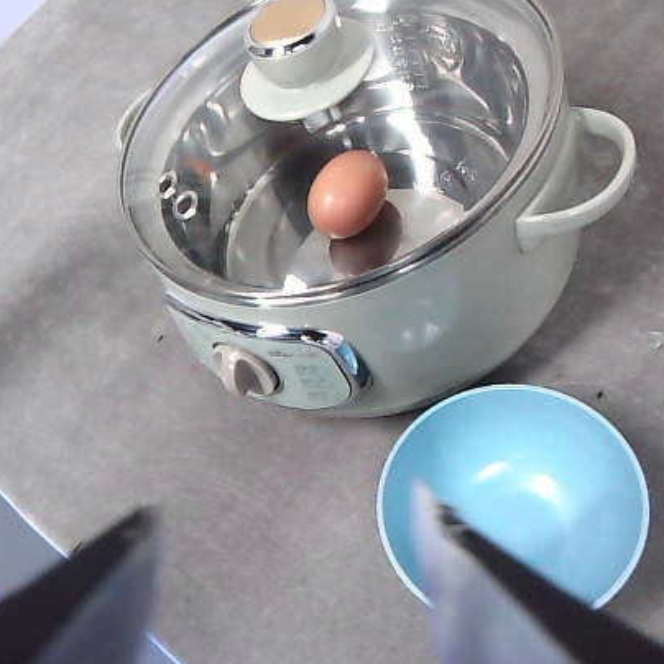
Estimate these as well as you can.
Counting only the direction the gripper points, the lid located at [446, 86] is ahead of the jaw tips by 0.34 meters.
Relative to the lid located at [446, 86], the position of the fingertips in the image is lower.
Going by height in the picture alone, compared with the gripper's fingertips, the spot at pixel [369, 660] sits lower.
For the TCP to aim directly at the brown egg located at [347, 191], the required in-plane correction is 0.03 meters right and 0.02 meters up.
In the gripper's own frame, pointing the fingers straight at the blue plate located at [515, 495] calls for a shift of 0.12 meters right and 0.12 meters down.
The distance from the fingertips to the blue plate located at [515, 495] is 0.28 meters.
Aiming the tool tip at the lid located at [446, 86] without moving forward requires 0.09 meters right and 0.07 meters up.
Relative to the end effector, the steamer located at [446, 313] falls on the right.
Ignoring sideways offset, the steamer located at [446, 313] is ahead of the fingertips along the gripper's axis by 0.22 meters.
